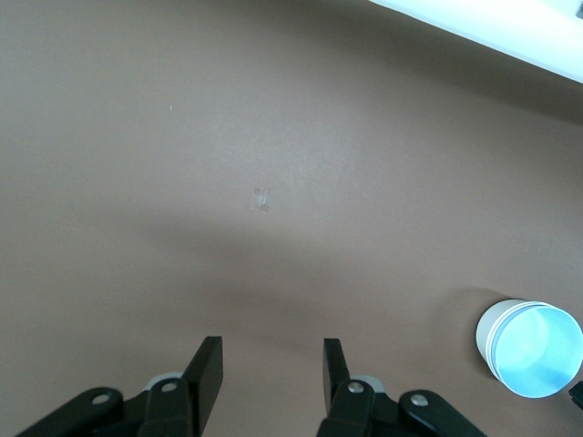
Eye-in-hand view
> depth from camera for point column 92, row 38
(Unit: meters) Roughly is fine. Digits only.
0.43
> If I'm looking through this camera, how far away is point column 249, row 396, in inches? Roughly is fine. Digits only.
19
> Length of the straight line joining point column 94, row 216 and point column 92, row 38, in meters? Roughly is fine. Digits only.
0.22
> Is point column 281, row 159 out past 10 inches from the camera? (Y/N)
Y
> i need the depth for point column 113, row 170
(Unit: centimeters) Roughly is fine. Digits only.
44
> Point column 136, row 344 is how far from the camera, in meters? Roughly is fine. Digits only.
0.46
